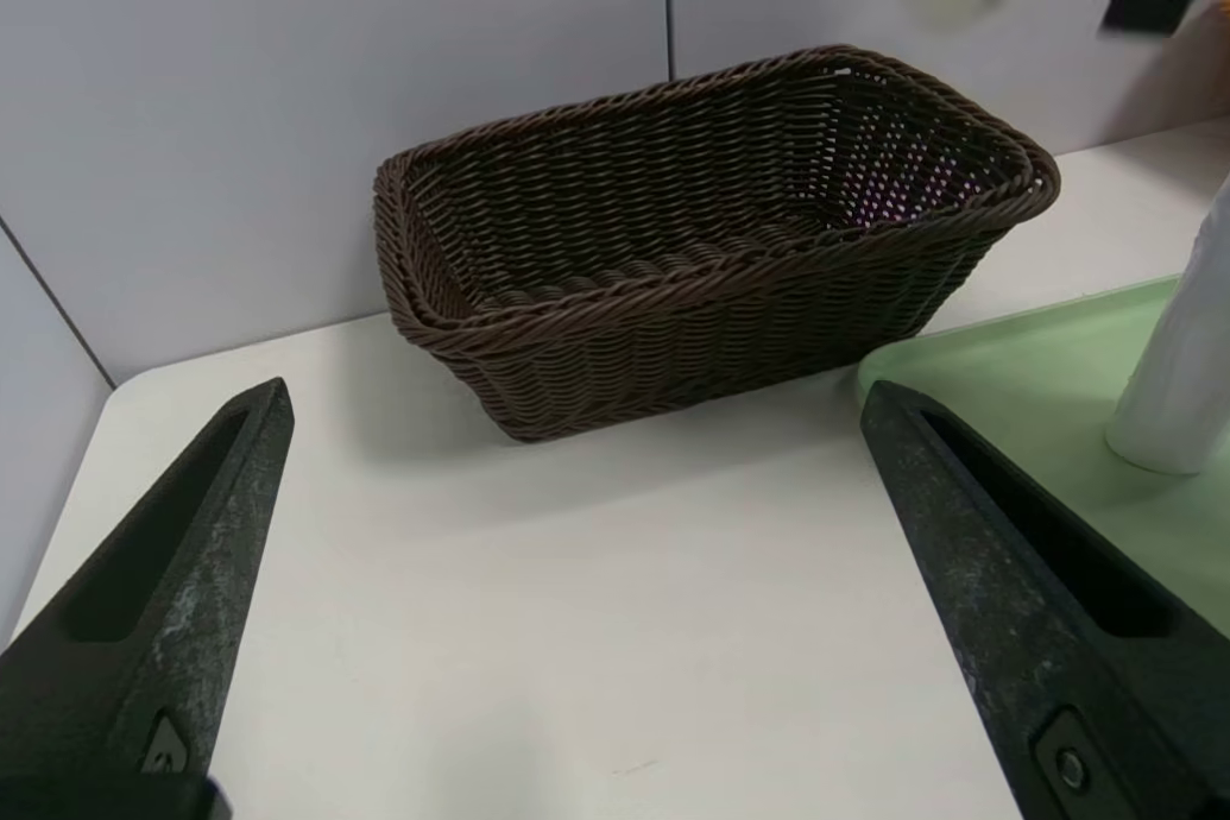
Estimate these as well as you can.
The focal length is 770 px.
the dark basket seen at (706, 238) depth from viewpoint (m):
0.492
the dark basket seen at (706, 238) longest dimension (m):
0.292
